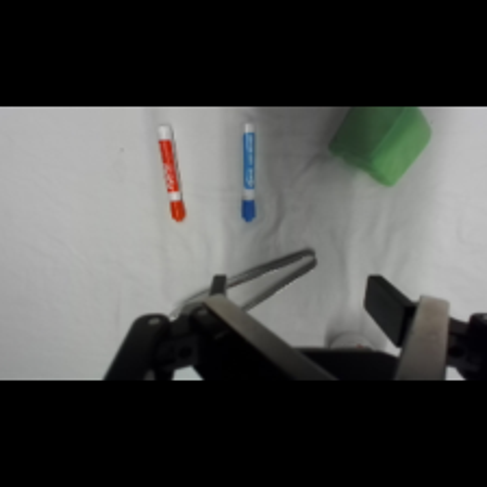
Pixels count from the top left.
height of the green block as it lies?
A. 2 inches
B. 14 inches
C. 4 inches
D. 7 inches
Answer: A
